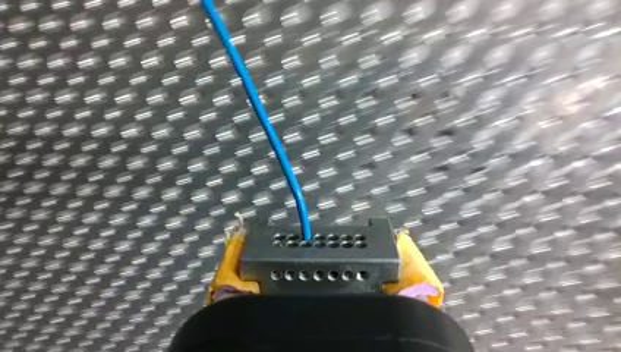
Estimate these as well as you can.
**Question:** How far back from the lens is the dark grey connector located at [320, 257] in metres?
**Answer:** 0.114 metres.

**Question:** How far back from the lens is the surface at [447, 27] in metres?
**Answer:** 0.211 metres.

**Question:** How far back from the lens is the surface at [167, 66] in metres?
**Answer:** 0.245 metres.

**Question:** How far back from the lens is the surface at [21, 189] in metres?
**Answer:** 0.299 metres.

**Question:** How far back from the lens is the surface at [117, 251] in metres?
**Answer:** 0.304 metres.

**Question:** How far back from the lens is the surface at [155, 285] in metres?
**Answer:** 0.310 metres.

**Question:** Which has the lower depth value, the surface at [361, 156] or the surface at [167, 302]?
**Answer:** The surface at [361, 156].

